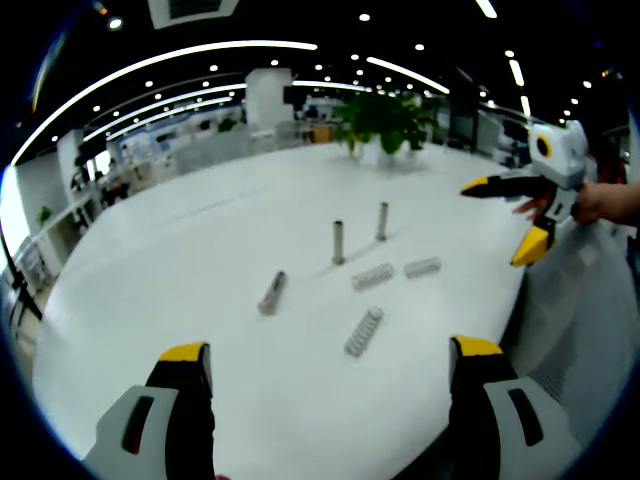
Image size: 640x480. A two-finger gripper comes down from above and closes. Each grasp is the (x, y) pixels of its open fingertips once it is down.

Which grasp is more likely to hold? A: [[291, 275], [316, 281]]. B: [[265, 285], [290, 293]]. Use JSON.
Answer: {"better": "B", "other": "misses"}

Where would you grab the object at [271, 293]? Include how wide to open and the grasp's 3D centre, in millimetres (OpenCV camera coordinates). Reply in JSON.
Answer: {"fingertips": [[261, 291], [287, 298]], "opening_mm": 34, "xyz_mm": [-58, 55, 225]}

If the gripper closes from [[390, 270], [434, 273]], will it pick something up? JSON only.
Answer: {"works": false, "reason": "slips"}

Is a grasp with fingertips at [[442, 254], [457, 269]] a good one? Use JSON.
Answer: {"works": false, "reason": "misses"}

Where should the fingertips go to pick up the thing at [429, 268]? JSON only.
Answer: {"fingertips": [[416, 261], [430, 278]]}

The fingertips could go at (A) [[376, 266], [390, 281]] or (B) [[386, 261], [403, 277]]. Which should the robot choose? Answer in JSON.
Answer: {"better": "A", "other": "slips"}

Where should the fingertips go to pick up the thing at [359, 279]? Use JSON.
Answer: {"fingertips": [[365, 269], [381, 287]]}

